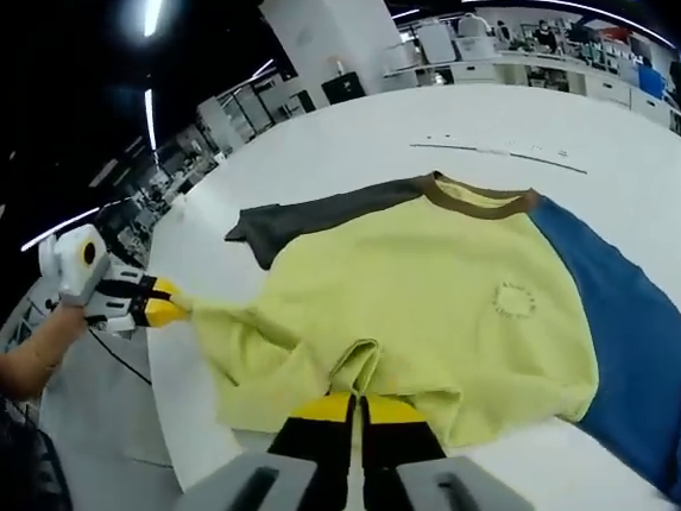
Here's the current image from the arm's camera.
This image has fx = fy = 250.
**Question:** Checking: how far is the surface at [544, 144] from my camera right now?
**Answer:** 10.3 inches.

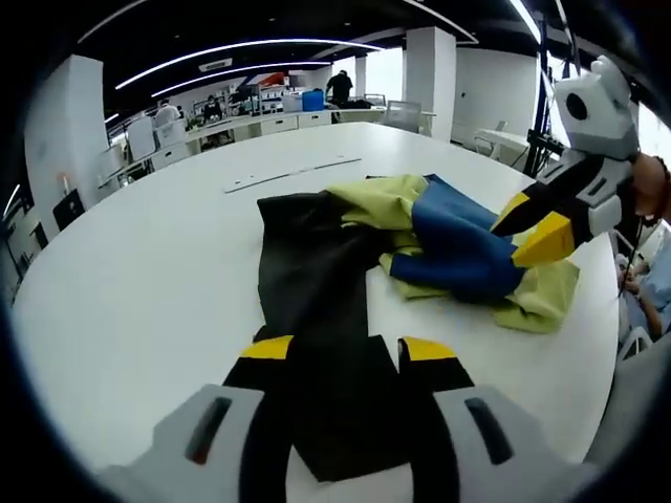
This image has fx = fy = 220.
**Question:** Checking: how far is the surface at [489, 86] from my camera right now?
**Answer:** 115.3 inches.

